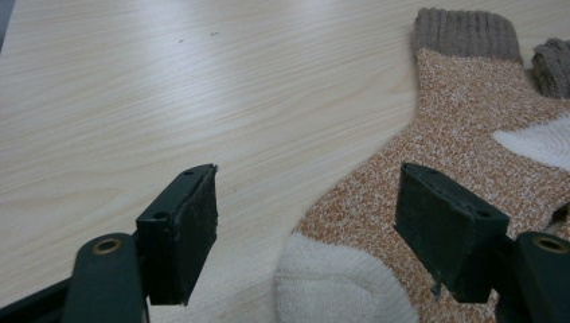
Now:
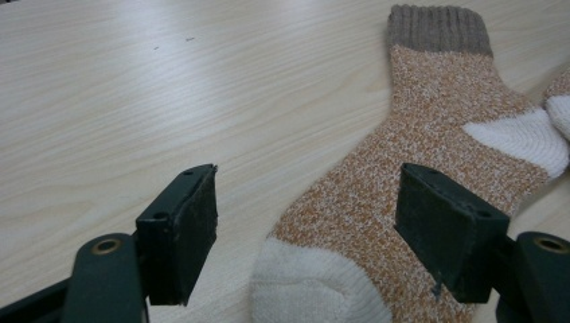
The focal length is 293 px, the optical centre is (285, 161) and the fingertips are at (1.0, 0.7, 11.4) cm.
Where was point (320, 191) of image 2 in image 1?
[346, 190]
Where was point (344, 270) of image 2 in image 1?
[372, 268]
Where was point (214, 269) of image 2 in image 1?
[238, 261]
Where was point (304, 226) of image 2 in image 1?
[330, 224]
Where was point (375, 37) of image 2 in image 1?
[401, 39]
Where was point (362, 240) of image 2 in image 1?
[388, 240]
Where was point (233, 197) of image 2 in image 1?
[257, 191]
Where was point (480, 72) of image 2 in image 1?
[510, 78]
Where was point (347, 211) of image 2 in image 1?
[373, 211]
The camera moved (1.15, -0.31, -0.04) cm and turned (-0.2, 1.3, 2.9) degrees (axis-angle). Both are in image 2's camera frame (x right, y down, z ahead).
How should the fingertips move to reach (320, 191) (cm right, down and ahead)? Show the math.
Match in image 1: (346, 190)
Lens distortion: small
Without the rotation = (346, 190) rotated by (0.2, -1.3, -2.9) degrees = (340, 186)
Parallax in x = 340 - 320 = 20 px
Pixels from centre = 340 - 285 = 55 px
Depth = (focal length × move right - pixels from centre × move ahead) / parallax = (293 × 1.15 - 55 × (-0.04)) / 20 = (336.95 - (-2.2)) / 20 = 339.15 / 20 = 17.0 cm
Right of the camera = (x - centre x) × depth / focal length = (320 - 285) × 17.0 / 293 = 2.0 cm
Down from the camera = (y - centre y) × depth / focal length = (191 - 161) × 17.0 / 293 = 1.7 cm
From the fingertips = (right, down, depth) - fingertips = (2.0, 1.7, 17.0) - (1.0, 0.7, 11.4) = (1.0, 1.0, 5.6) cm
Would the fingertips close on that exact spot? no
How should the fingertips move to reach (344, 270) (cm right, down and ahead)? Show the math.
Match in image 1: (372, 268)
Lens distortion: small
Without the rotation = (372, 268) rotated by (0.2, -1.3, -2.9) degrees = (370, 262)
Parallax in x = 370 - 344 = 26 px
Pixels from centre = 370 - 285 = 85 px
Depth = (focal length × move right - pixels from centre × move ahead) / parallax = (293 × 1.15 - 85 × (-0.04)) / 26 = (336.95 - (-3.4)) / 26 = 340.35 / 26 = 13.1 cm
Right of the camera = (x - centre x) × depth / focal length = (344 - 285) × 13.1 / 293 = 2.6 cm
Down from the camera = (y - centre y) × depth / focal length = (270 - 161) × 13.1 / 293 = 4.9 cm
From the fingertips = (right, down, depth) - fingertips = (2.6, 4.9, 13.1) - (1.0, 0.7, 11.4) = (1.6, 4.2, 1.7) cm
Would the fingertips close on that exact spot? no
